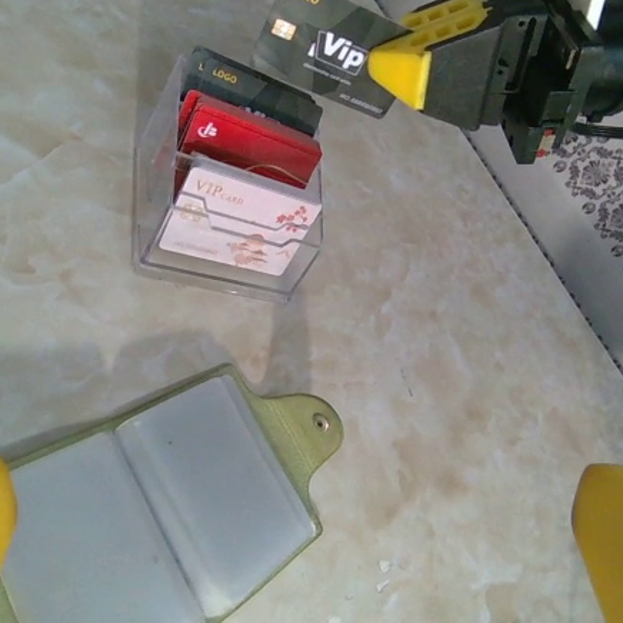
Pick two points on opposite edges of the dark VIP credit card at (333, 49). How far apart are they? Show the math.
Physical size ~ 5.0 cm
Edges: (314, 91), (354, 4)
Size in the image = sqrt((354 - 314)**2 + (91 - 4)**2) = 96 px
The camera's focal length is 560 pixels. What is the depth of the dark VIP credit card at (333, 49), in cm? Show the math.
Depth = focal length * physical size / size in the image = 560 * 5.0 / 96 = 29.2 cm
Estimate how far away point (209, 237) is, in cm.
33.2
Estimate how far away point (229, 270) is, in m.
0.349
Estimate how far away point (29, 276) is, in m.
0.281
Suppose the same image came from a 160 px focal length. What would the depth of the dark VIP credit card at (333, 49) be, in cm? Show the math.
Depth = focal length * physical size / size in the image = 160 * 5.0 / 96 = 8.3 cm
